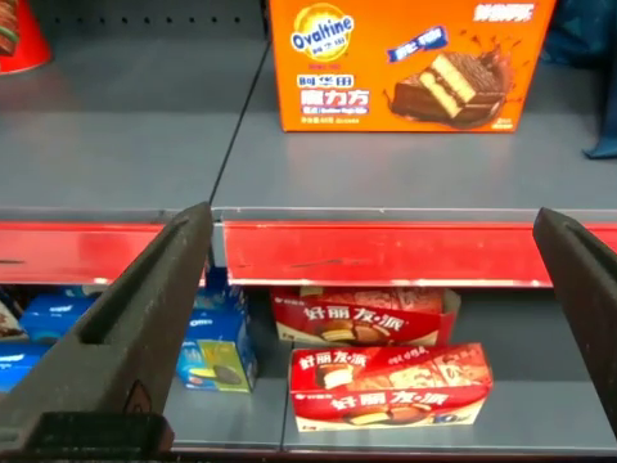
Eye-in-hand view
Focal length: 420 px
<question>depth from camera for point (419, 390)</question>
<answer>48.7 centimetres.</answer>
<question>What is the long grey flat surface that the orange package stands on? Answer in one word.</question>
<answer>Shelf</answer>
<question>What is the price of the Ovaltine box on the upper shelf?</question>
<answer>Can't tell from the photo.</answer>
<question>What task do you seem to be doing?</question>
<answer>Picking or stocking snacks on shelves.</answer>
